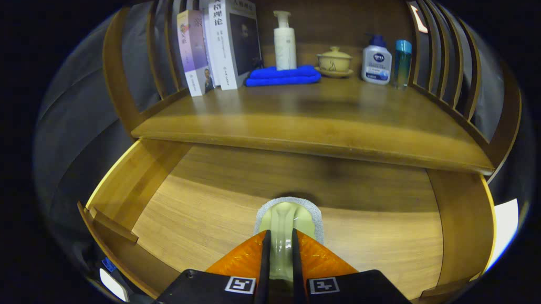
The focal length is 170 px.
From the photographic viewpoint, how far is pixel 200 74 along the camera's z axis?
0.946 feet

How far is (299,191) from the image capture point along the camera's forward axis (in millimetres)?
231

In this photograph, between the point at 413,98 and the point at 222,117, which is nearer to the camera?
the point at 222,117

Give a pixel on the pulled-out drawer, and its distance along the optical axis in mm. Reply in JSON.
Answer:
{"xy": [208, 205], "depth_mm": 230}

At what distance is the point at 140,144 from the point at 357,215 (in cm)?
35.3

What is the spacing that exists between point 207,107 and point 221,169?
122 millimetres

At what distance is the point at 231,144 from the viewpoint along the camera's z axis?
16.8 centimetres

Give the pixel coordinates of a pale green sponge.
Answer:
[289, 216]

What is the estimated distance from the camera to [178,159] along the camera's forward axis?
12.62 inches

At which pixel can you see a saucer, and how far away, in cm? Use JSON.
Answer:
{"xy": [335, 74], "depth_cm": 30.9}

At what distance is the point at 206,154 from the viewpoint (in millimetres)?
331

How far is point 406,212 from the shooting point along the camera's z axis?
0.17 metres

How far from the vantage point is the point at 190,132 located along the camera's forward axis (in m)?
0.19

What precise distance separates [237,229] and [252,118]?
6.09 inches

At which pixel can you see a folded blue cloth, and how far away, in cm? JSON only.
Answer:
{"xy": [283, 75], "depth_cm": 28.5}

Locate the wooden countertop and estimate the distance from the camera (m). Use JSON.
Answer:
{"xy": [313, 111], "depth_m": 0.190}

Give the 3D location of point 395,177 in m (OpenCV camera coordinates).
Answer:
(0.201, 0.043, 0.222)

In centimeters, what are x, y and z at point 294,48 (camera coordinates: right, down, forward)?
(4.3, -24.9, 29.5)

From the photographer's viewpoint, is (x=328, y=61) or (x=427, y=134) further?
(x=328, y=61)

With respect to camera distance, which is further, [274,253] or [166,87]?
[166,87]

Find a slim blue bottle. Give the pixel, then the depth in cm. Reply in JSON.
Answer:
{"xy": [402, 63], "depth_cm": 23.1}

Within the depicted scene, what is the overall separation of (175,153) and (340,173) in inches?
12.18

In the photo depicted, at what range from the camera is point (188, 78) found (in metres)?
0.29
